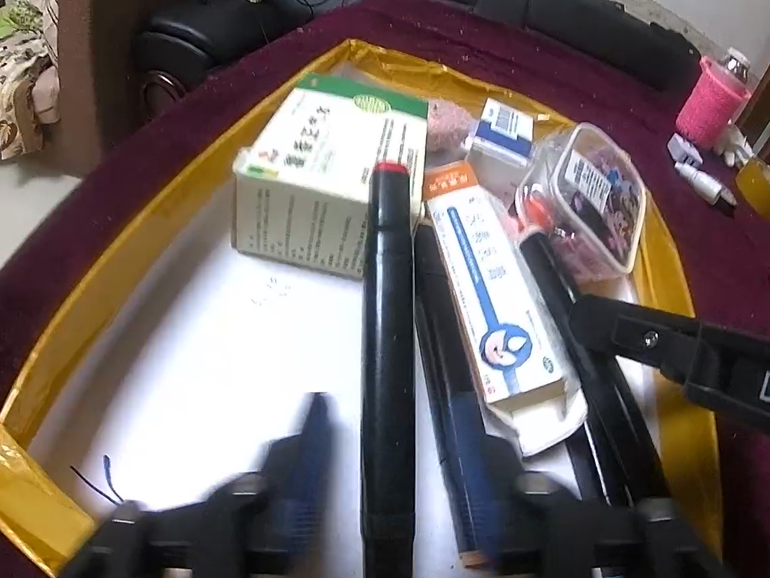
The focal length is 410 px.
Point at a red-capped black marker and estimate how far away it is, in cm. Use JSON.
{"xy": [388, 395], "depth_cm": 11.1}
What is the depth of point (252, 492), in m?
0.077
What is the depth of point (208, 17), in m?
0.964
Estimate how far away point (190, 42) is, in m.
0.922
